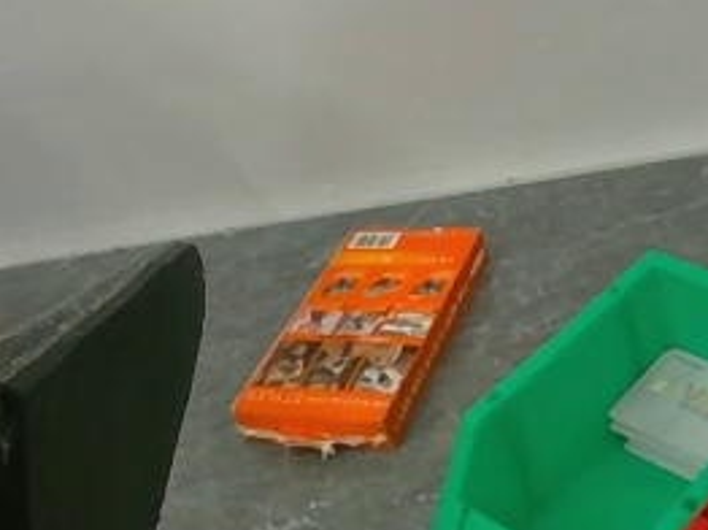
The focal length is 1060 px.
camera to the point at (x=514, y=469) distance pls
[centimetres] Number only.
50.9
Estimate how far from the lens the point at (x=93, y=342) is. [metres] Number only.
0.119
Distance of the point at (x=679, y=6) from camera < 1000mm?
Yes
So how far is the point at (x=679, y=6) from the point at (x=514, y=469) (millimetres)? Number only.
378
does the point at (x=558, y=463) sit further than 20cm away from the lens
Yes
